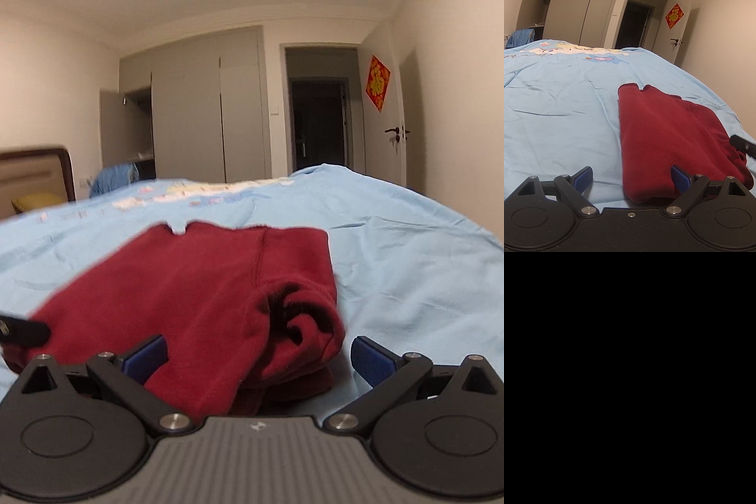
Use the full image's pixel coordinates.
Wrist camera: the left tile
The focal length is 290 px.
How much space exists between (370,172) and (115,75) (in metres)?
3.186

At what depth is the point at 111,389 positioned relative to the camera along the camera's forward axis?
2.55 inches

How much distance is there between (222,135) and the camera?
2.873m

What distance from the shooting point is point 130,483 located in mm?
38

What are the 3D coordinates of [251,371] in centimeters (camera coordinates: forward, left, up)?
(10.9, 0.0, -4.8)

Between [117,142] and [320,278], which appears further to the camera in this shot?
[117,142]

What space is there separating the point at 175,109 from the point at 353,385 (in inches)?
130.58

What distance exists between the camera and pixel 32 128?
1.785m

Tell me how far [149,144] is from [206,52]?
151.3 cm

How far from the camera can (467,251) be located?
0.983ft

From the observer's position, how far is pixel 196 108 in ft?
9.276

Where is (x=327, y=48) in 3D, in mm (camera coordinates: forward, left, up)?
(2511, -802, 2253)

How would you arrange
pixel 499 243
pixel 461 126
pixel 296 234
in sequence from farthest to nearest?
1. pixel 461 126
2. pixel 499 243
3. pixel 296 234

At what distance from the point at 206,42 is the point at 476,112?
9.054 feet

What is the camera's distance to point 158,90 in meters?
2.825

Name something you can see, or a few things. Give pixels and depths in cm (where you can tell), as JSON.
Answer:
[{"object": "headboard", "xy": [4, 183]}, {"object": "garment", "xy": [186, 295]}, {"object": "yellow pillow", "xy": [35, 202], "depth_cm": 158.7}, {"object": "dark doorway", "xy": [318, 120], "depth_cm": 411.1}]

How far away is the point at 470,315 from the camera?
172 mm

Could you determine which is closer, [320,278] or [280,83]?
[320,278]
